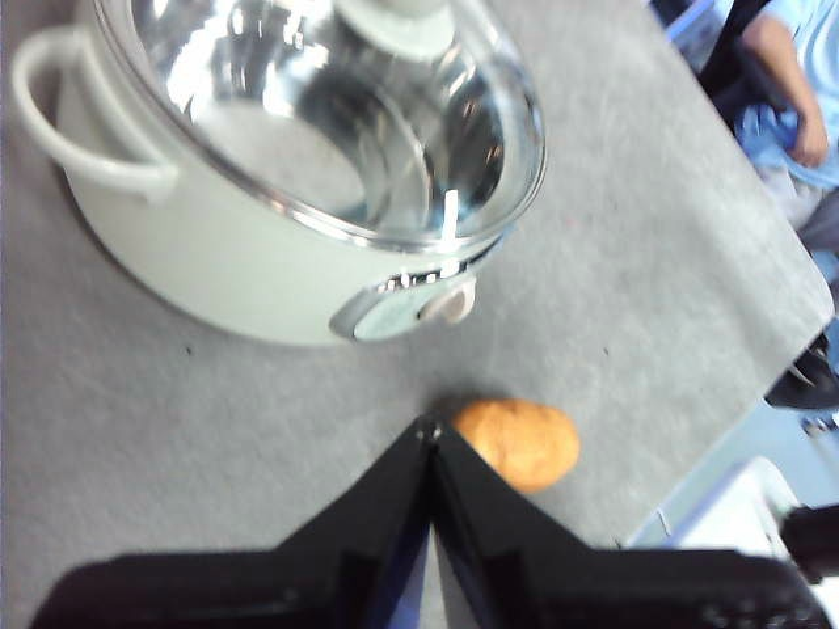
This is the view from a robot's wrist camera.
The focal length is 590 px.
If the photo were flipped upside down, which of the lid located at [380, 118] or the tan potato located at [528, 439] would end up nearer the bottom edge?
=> the lid
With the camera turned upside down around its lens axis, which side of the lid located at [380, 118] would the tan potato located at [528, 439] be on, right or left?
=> left
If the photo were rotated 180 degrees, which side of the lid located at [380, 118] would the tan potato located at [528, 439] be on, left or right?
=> left
